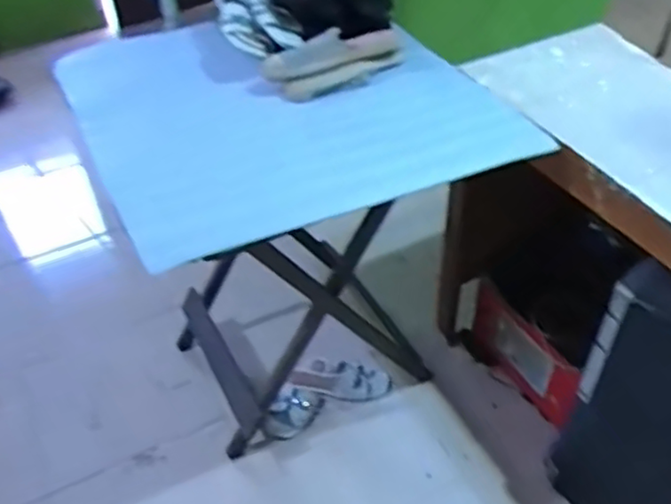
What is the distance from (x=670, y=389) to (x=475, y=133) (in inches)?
20.44

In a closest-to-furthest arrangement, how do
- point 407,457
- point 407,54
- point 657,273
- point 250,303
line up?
1. point 657,273
2. point 407,54
3. point 407,457
4. point 250,303

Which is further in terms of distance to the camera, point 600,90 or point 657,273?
point 600,90

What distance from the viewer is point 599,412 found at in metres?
1.22

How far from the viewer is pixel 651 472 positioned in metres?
1.15

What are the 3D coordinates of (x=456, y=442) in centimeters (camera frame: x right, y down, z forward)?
(29.1, 45.7, 161.5)

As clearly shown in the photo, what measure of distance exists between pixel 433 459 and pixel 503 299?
1.437 feet

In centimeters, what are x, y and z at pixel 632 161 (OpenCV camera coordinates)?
(48.1, -14.7, 109.1)

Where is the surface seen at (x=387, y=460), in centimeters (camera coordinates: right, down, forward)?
(12.0, 48.2, 156.4)

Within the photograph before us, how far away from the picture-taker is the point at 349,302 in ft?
4.54

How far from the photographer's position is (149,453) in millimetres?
1587

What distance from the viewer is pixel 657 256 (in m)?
0.99

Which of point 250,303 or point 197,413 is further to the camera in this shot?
point 250,303

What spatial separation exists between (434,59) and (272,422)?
0.89 m

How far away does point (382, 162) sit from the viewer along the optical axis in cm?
108.8

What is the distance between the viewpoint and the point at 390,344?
1.54 m

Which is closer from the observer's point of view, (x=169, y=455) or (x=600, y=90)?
(x=600, y=90)

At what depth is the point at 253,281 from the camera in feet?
5.96

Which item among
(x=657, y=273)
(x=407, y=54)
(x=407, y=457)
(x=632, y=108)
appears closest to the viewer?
(x=657, y=273)

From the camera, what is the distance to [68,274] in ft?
6.20

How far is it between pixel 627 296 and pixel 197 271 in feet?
3.48

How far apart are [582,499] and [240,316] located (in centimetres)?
97.4

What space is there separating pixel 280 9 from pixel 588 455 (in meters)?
1.02
